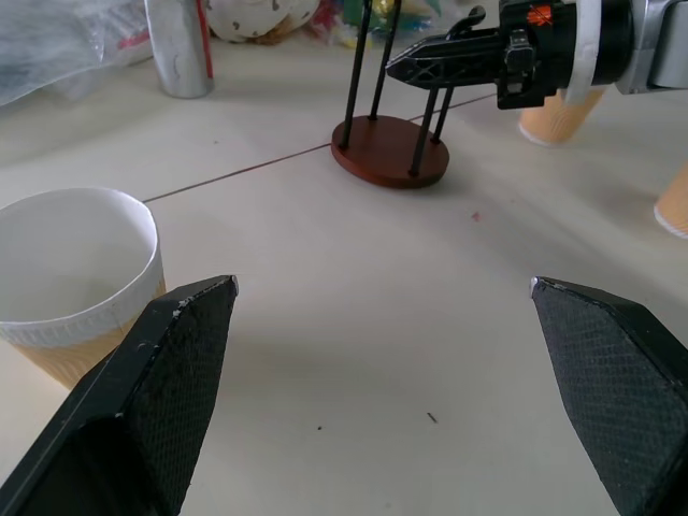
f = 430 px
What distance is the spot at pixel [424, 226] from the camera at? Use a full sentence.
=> The z-distance from the camera to the spot at pixel [424, 226] is 32.3 cm.
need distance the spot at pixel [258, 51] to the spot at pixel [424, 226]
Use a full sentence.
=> The direct distance between the spot at pixel [258, 51] and the spot at pixel [424, 226] works out to 30.0 cm.
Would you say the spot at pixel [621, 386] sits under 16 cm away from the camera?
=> yes
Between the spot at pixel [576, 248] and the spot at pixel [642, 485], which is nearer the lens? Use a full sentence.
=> Of the two, the spot at pixel [642, 485] and the spot at pixel [576, 248], the one nearest the camera is the spot at pixel [642, 485].
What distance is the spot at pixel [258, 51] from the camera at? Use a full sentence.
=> The spot at pixel [258, 51] has a depth from the camera of 47.3 cm.
